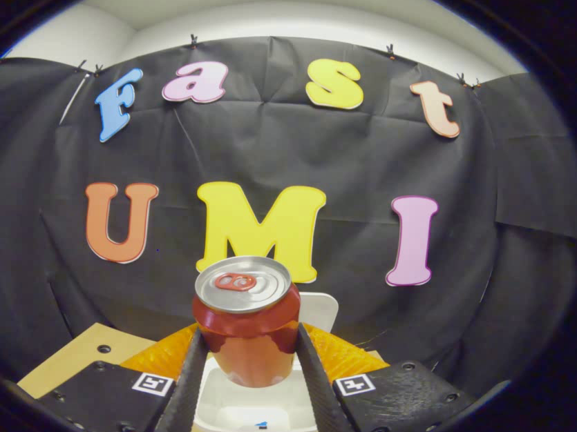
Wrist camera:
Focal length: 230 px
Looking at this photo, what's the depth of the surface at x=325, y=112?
approximately 59.2 cm
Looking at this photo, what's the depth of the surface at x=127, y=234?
approximately 54.5 cm
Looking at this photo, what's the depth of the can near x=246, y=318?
approximately 9.5 cm
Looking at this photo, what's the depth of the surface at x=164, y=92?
approximately 55.7 cm
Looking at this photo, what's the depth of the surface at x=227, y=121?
approximately 58.0 cm
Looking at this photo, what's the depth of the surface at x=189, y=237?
approximately 57.4 cm
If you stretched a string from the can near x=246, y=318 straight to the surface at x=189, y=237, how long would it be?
approximately 54.2 cm
